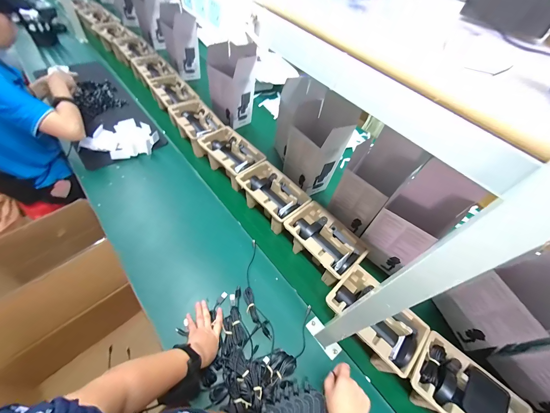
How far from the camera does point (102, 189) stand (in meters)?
0.82

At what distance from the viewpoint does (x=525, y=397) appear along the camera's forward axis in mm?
590

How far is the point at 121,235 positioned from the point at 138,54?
3.374ft

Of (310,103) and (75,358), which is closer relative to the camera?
(310,103)

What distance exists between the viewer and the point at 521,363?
1.920ft

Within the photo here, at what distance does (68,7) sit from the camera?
1.33m

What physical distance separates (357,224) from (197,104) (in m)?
0.80

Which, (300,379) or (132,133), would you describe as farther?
(132,133)

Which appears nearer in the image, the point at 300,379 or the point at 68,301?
the point at 300,379

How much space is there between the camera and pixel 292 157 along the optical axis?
2.874 feet

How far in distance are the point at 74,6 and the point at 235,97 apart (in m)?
1.20

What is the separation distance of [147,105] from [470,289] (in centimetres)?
136.3

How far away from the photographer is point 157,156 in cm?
94.0

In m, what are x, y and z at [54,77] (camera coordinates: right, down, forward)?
(-0.772, -0.451, 0.848)

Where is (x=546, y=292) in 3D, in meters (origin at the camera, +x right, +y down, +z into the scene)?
(0.681, 0.214, 0.607)

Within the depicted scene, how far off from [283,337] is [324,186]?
1.770ft

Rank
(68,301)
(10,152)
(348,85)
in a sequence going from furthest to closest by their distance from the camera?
(10,152), (68,301), (348,85)

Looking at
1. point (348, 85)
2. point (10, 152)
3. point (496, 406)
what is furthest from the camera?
point (10, 152)

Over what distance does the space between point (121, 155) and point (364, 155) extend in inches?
33.99

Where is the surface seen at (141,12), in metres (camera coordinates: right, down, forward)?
(-0.742, -1.075, 1.346)

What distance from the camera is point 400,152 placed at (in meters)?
0.70

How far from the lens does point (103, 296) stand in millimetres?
814

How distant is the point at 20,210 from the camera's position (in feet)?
3.53
